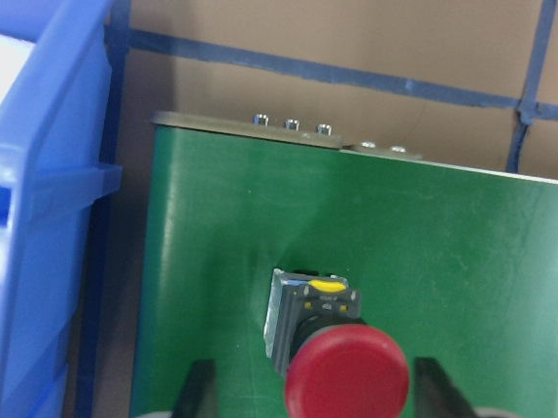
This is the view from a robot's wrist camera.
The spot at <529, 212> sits 22 cm from the camera.
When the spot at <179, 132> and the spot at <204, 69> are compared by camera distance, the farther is the spot at <204, 69>.
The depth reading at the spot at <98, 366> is 26 cm.
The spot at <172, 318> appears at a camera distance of 20 cm.
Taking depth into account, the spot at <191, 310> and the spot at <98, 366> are 11 cm apart.
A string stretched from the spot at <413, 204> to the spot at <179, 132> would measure 11 cm.
